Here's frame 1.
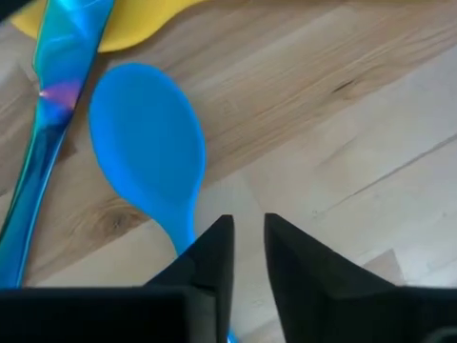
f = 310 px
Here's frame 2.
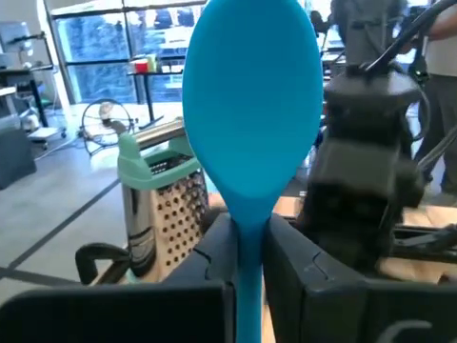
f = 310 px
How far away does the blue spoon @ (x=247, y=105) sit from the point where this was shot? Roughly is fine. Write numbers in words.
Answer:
Nine centimetres.
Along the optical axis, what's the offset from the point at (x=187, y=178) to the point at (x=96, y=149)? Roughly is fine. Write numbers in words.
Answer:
Three hundred twenty-two centimetres.
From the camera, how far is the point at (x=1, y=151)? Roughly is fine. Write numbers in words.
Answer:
Two hundred eighty-one centimetres.
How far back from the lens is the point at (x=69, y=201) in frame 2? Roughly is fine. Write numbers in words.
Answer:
Two hundred fifty-six centimetres.
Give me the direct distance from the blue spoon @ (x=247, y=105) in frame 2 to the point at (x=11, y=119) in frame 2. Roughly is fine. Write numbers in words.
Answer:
Three hundred sixty-nine centimetres.
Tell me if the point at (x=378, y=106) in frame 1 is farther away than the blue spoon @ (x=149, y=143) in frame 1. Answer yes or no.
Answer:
Yes.
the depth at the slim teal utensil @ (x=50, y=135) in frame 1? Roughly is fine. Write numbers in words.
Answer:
Twelve centimetres.
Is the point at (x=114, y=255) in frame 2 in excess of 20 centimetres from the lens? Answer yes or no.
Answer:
Yes.
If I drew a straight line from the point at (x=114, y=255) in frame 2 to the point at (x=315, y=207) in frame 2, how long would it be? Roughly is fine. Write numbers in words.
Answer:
Forty centimetres.
